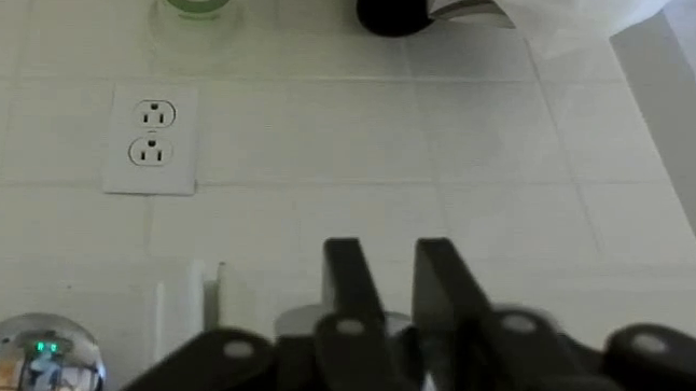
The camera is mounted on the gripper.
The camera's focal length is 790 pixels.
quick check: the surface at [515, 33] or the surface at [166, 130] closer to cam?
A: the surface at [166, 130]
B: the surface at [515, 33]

A

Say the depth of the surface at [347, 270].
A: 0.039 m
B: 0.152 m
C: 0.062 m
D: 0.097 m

B

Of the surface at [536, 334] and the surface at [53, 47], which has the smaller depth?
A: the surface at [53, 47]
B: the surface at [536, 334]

B

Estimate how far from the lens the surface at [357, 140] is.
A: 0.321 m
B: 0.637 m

B

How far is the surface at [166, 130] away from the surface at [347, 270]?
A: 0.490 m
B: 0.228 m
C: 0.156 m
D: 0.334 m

A

